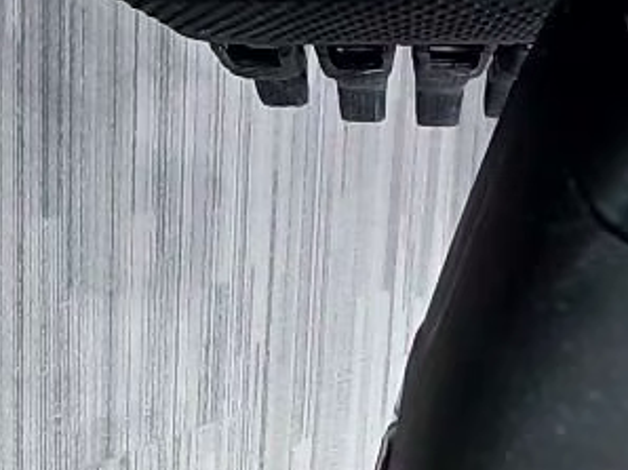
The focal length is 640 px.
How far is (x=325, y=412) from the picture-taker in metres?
1.078

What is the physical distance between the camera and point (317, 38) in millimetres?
115

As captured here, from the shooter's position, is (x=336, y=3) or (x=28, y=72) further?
(x=28, y=72)

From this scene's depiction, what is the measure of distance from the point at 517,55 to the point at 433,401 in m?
0.100

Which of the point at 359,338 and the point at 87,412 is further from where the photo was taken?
the point at 359,338

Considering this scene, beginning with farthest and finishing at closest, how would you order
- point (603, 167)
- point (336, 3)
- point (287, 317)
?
1. point (287, 317)
2. point (336, 3)
3. point (603, 167)

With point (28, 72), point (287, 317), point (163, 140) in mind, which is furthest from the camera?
point (287, 317)

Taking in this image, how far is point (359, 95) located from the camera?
0.647 ft

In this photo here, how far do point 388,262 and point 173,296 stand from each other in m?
0.407

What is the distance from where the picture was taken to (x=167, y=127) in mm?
763

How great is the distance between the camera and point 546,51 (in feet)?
0.186

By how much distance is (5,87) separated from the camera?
642mm

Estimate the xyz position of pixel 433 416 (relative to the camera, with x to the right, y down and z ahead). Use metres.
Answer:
(0.013, 0.019, 0.068)

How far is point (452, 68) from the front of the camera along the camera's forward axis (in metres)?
0.156

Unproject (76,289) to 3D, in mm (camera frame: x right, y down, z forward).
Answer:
(-245, 54, 744)

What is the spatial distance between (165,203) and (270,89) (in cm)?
61.2

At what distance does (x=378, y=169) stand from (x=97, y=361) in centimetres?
48.8

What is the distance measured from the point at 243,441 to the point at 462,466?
94.4 centimetres

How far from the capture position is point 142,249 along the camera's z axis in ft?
2.569

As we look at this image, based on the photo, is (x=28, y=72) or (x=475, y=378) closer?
(x=475, y=378)

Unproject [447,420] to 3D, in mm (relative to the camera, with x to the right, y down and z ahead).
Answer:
(14, 19, 66)

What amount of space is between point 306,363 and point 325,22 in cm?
94.3

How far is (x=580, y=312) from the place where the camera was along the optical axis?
5.6 centimetres
